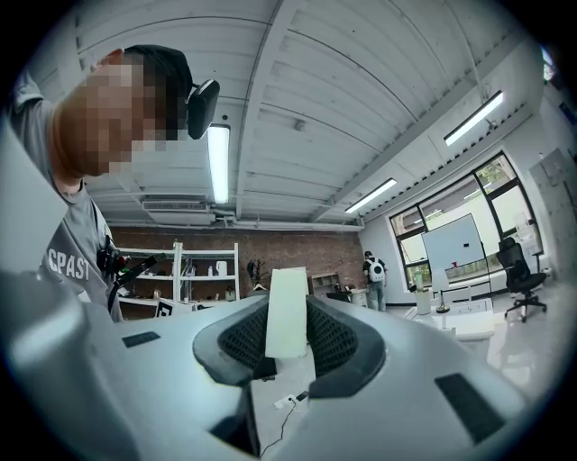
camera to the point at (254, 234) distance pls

10.3 feet

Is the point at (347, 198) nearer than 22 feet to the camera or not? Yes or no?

yes

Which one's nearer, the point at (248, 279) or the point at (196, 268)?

the point at (196, 268)

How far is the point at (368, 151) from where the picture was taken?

5.7 feet

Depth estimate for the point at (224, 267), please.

7.1 feet

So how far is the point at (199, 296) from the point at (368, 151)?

12.6 feet

